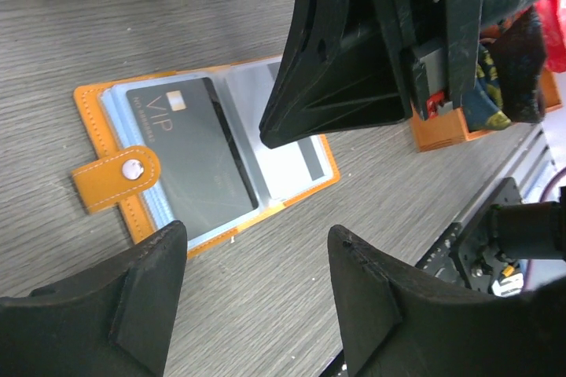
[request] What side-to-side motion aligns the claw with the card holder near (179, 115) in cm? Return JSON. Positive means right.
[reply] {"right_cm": -4.3}
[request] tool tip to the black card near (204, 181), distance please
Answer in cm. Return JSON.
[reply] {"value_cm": 5.6}
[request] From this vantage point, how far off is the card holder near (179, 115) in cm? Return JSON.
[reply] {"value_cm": 18.9}
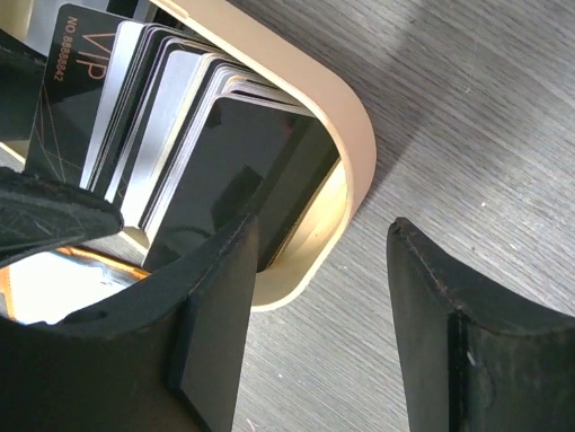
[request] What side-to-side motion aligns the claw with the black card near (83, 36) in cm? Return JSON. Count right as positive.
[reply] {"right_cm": -7.9}
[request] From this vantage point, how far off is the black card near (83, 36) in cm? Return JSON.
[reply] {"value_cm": 16.3}
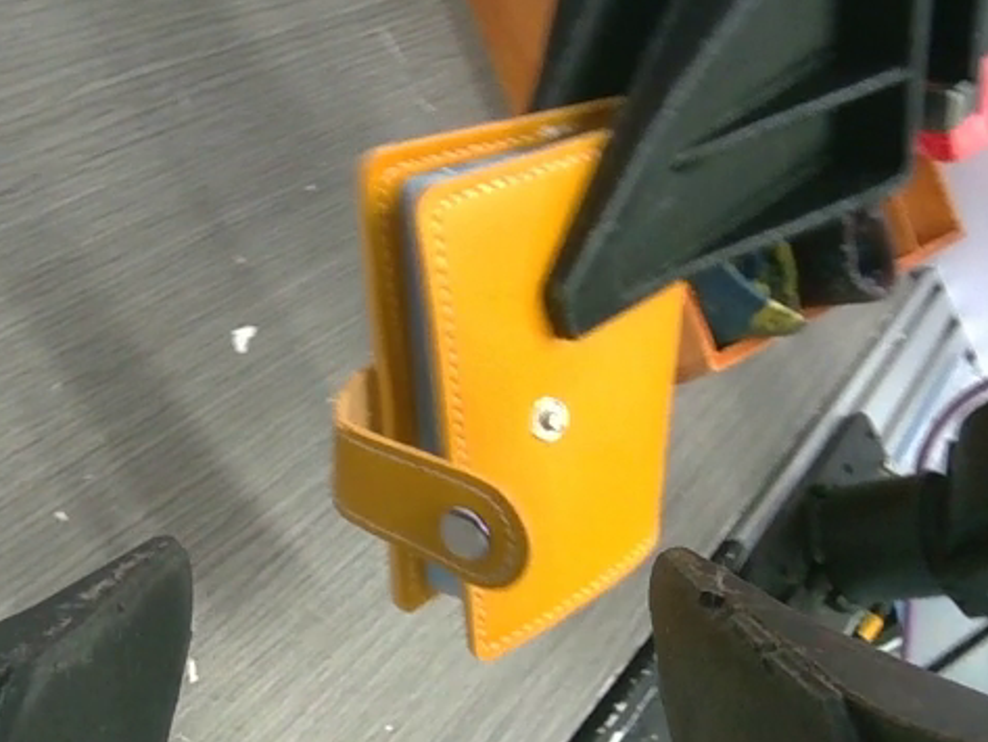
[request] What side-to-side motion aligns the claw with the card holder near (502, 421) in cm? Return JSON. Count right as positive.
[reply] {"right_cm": 1.6}
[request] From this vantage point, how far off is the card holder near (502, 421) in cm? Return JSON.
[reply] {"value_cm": 17.1}
